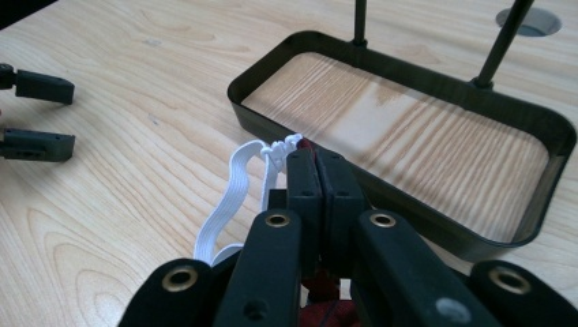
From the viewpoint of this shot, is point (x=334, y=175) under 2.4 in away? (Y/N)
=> N
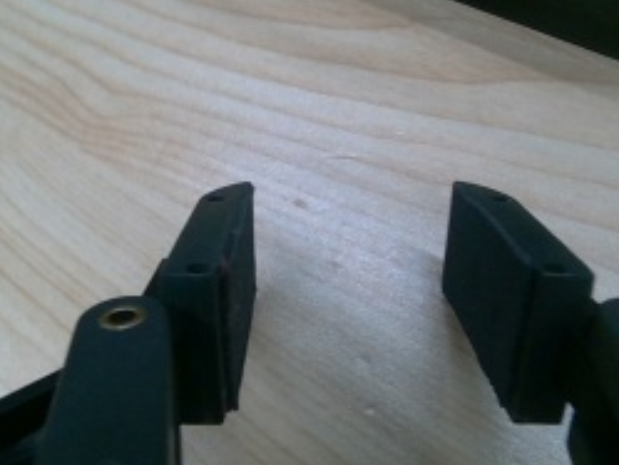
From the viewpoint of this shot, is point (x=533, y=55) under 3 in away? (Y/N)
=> N
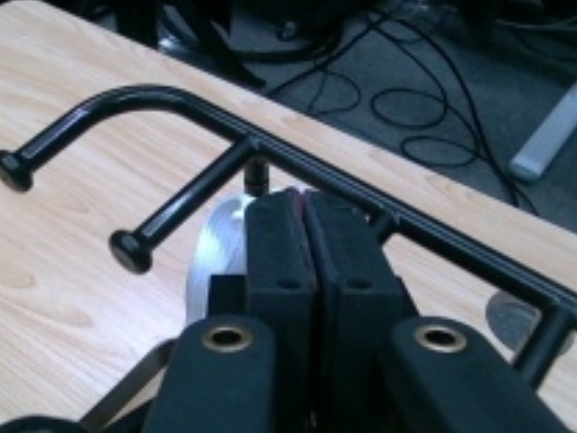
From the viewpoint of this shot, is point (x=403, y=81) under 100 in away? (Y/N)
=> Y
